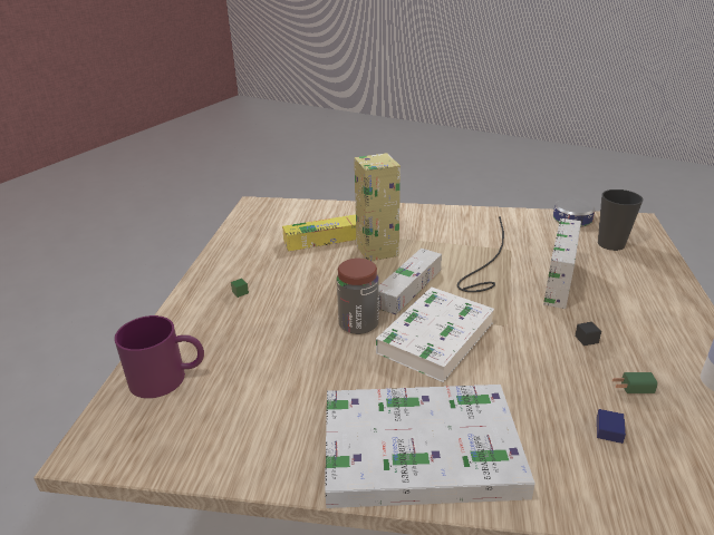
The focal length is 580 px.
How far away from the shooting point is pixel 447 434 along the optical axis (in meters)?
0.743

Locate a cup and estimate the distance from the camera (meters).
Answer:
(617, 217), 1.143 meters

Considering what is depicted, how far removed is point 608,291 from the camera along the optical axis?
1062 mm

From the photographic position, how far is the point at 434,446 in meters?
0.727

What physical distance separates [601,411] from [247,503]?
0.477 metres

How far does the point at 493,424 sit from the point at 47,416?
1.539m

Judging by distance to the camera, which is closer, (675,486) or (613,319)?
(675,486)

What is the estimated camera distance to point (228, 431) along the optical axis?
0.793 m

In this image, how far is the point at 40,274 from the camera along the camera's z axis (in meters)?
2.492

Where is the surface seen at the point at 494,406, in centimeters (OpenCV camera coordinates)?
(18.5, 18.6, 78.3)

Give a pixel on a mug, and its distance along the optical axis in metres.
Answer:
(155, 361), 0.823 metres

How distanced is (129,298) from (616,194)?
184.6 cm

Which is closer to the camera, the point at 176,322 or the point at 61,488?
the point at 61,488

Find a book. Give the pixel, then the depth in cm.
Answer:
(423, 447), 72.6 cm

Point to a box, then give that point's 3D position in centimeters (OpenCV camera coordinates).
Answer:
(319,232), at (-7.7, -7.3, 121.2)

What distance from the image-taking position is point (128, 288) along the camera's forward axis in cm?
238.7

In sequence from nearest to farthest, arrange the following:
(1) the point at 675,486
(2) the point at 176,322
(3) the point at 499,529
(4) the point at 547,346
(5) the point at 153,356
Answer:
(3) the point at 499,529 → (1) the point at 675,486 → (5) the point at 153,356 → (4) the point at 547,346 → (2) the point at 176,322

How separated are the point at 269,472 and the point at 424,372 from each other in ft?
0.909

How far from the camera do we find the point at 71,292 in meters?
2.367

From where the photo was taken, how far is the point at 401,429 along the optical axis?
75.1cm

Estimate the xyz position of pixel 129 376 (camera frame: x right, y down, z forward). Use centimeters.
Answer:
(-32.5, 15.6, 83.6)
